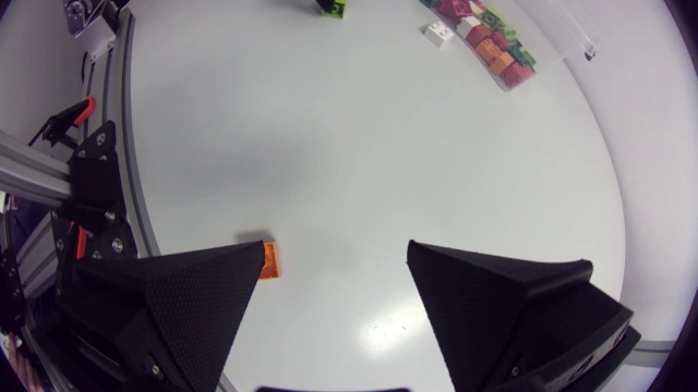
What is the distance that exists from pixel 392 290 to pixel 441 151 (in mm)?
158

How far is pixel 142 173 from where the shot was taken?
0.217 m

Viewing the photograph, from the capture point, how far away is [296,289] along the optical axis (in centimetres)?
21.4

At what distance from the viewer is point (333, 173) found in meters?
0.241

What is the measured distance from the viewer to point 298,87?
0.258 meters

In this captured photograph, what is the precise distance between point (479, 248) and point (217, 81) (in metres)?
0.359

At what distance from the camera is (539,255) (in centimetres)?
25.2

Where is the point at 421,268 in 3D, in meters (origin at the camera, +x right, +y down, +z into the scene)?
(0.034, 0.035, 0.094)

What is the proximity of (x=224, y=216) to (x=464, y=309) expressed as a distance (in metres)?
0.218

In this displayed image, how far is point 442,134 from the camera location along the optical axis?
266mm

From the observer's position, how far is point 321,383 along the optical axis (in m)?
0.193

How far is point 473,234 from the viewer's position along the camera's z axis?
0.245 m

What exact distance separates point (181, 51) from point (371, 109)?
0.888 feet

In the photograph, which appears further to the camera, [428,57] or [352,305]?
[428,57]

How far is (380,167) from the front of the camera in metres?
0.248

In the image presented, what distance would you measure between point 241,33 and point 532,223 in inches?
18.49

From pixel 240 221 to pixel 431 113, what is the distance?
24.0cm

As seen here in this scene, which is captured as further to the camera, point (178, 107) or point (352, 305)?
point (178, 107)

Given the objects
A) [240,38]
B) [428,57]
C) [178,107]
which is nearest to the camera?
[178,107]

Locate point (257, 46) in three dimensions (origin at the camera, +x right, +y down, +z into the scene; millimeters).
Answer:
(-102, -172, 266)

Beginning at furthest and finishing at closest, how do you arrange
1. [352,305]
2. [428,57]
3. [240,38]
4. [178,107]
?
1. [428,57]
2. [240,38]
3. [178,107]
4. [352,305]

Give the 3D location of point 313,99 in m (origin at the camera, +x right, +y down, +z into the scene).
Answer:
(-0.028, -0.090, 0.256)

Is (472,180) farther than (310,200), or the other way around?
(472,180)
